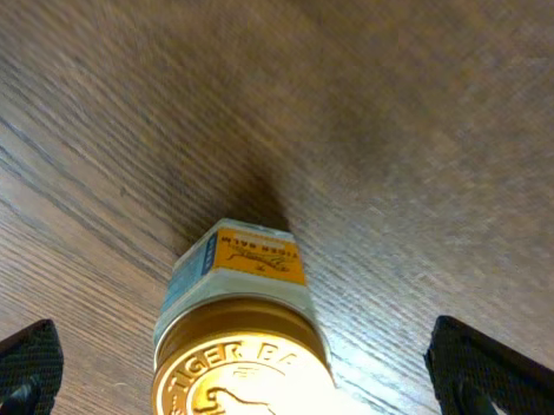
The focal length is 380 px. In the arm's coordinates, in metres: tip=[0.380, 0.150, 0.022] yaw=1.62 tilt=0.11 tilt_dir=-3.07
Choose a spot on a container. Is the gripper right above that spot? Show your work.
Container: at (241, 360)
Spot straight below the gripper: (244, 339)
Error right in the picture ≈ -0.001 m
Error up in the picture ≈ 0.009 m (measured parallel to the ground, though from here the point appears below the landing spot)
Picture right, in the arm's axes = (cos(yaw), sin(yaw)) = (cos(1.62), sin(1.62)) = (-0.049, 0.999)
Picture up, in the arm's axes = (-sin(yaw), cos(yaw)) = (-0.999, -0.049)
Move = error right × picture right + error up × picture up = -0.001 × (-0.049, 0.999) + 0.009 × (-0.999, -0.049) = (-0.009, -0.001) m
Goal = tip + move = (0.380, 0.150) + (-0.009, -0.001) = (0.371, 0.149) m
Distance to move = √((-0.009)² + (-0.001)²) = 0.009 m
Lined up (within 0.02 m)? 0.009 < 0.02, so yes
